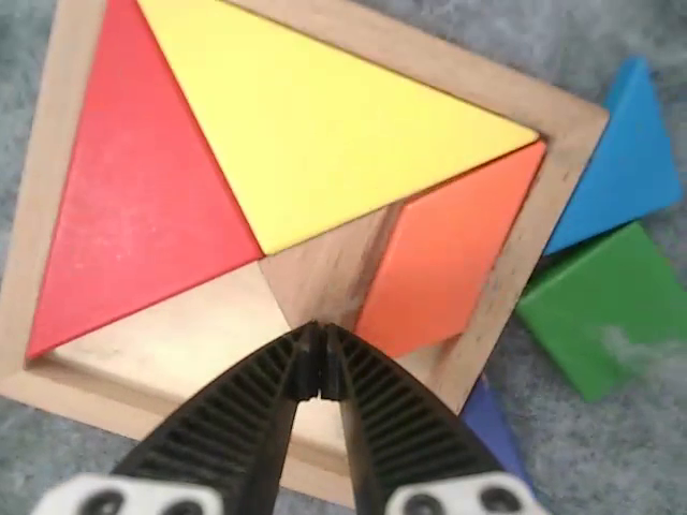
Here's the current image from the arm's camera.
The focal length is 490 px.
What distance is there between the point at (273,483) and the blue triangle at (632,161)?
10.5 cm
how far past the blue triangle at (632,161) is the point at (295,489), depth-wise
2.5 cm
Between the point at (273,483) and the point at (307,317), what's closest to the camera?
the point at (273,483)
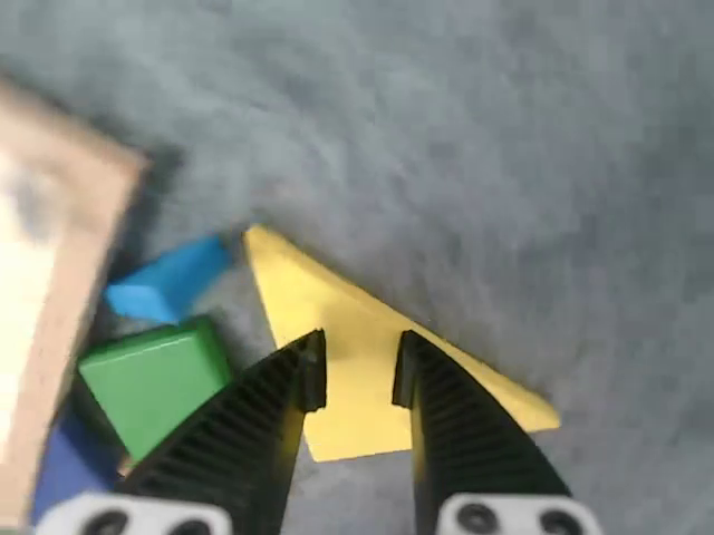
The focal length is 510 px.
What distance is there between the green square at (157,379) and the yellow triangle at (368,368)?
5.5 cm
